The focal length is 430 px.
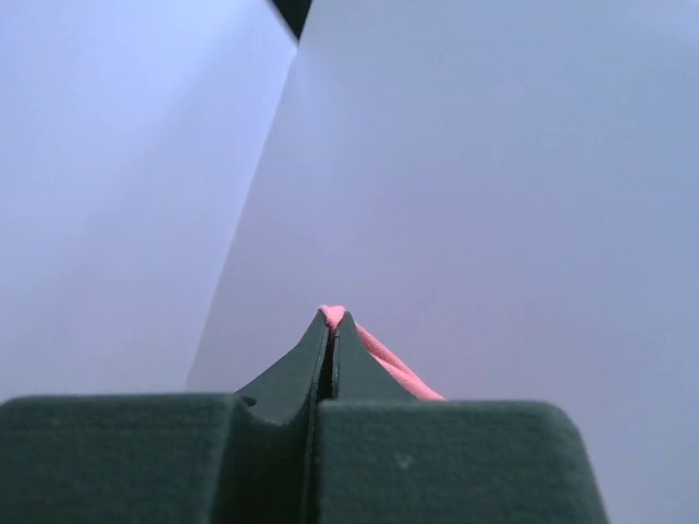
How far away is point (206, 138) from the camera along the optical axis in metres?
0.670

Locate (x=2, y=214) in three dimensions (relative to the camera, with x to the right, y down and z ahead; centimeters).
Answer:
(-33.9, -5.1, 40.9)

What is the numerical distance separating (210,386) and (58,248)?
18.85 inches

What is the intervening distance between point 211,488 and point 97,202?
56.1cm

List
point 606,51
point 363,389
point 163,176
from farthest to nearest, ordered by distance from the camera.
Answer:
point 606,51
point 163,176
point 363,389

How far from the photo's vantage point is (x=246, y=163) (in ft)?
2.623

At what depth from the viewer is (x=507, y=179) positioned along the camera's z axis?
2.367ft

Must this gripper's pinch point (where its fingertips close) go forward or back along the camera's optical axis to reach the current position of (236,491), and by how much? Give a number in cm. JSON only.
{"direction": "back", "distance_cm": 11.0}

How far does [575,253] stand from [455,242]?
0.192 m

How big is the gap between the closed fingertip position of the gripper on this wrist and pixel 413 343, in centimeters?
65.6

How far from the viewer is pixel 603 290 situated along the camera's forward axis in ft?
2.264

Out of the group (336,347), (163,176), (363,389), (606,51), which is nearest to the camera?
(363,389)

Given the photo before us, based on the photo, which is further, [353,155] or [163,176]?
[353,155]

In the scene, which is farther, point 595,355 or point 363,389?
point 595,355

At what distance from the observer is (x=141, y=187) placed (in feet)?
1.842

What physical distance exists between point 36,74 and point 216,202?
342 mm

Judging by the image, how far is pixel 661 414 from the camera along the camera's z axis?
0.691 m

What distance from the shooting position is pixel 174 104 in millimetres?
582

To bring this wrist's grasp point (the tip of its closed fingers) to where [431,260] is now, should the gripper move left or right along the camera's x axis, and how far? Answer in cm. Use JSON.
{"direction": "right", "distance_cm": 14.7}

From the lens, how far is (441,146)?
0.746m

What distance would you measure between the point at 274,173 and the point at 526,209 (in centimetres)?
45.4

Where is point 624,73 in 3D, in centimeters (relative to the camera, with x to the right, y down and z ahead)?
(43.7, -31.1, 67.9)

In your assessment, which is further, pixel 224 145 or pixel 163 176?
pixel 224 145

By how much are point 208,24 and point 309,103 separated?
0.229 metres

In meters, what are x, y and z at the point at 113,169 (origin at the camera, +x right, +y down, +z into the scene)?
(-0.290, -0.118, 0.514)

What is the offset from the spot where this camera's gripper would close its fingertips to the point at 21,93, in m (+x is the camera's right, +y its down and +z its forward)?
(-0.312, -0.186, 0.258)

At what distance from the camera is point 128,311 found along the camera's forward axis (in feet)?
1.961
